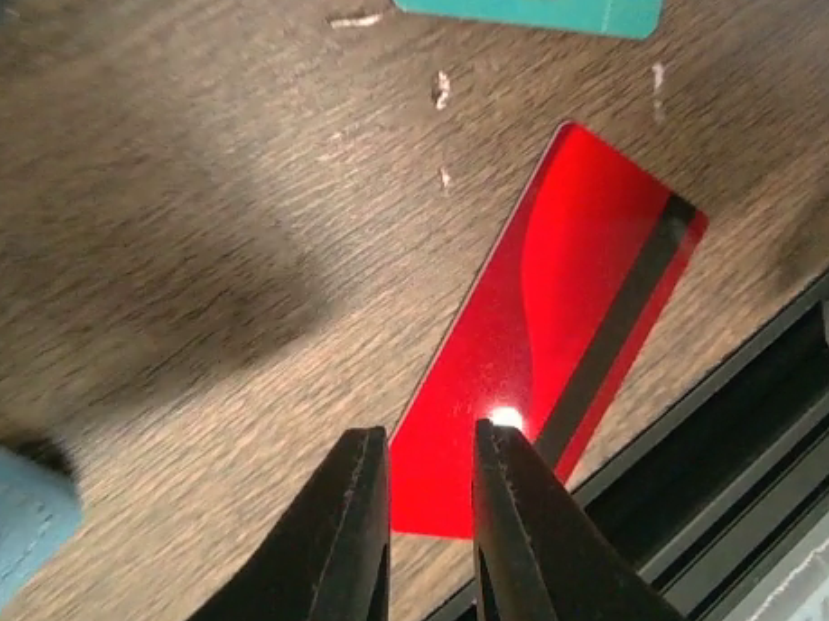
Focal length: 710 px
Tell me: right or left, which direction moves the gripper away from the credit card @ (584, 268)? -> Left
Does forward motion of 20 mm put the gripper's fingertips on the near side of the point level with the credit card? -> Yes
